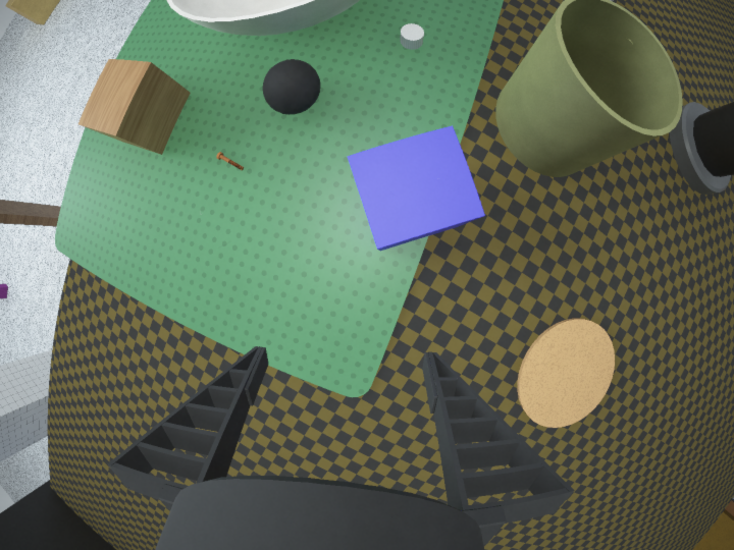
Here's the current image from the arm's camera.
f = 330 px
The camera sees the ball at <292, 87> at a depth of 7.1 in.
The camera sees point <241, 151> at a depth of 8.8 in.
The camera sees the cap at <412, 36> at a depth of 7.8 in.
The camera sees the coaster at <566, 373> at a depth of 8.4 in.
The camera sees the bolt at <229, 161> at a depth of 8.6 in.
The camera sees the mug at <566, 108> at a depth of 5.1 in.
